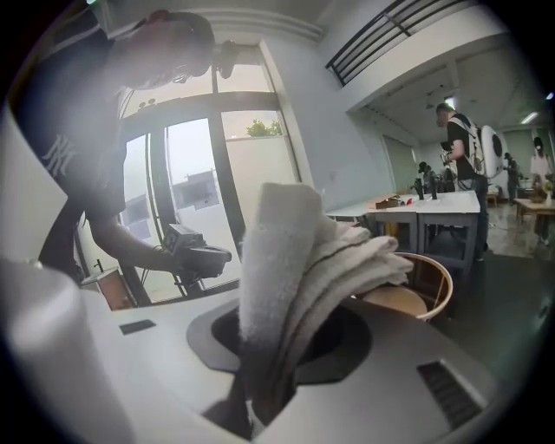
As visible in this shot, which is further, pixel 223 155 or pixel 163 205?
pixel 223 155

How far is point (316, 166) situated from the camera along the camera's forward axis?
1.694 metres

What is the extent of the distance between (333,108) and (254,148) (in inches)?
66.19

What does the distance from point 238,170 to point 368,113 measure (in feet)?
10.207

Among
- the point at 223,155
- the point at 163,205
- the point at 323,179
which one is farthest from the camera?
the point at 323,179

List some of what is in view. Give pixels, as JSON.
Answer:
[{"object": "cloth", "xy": [296, 259]}]

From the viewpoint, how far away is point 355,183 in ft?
6.574

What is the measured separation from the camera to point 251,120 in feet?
5.407

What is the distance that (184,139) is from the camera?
4.203 feet

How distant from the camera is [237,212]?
157.4 centimetres

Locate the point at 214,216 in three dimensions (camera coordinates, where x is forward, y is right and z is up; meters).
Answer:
(1.468, -0.775, 0.062)

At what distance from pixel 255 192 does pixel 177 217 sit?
1006 mm

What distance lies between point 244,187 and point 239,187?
56 millimetres

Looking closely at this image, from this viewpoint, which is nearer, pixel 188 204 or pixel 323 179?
pixel 188 204

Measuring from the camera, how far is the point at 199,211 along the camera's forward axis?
1398 millimetres

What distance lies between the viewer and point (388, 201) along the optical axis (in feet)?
2.668

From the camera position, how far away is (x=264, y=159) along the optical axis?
173.7cm

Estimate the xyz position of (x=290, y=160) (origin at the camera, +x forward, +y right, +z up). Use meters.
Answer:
(1.887, 0.168, 0.923)
